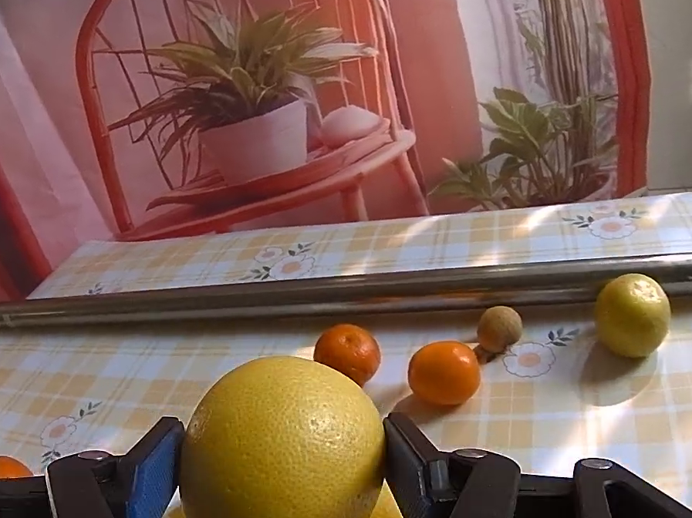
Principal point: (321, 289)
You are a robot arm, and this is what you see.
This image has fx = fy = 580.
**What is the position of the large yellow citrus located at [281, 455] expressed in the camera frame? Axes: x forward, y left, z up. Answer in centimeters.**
(11.4, 0.1, -3.3)

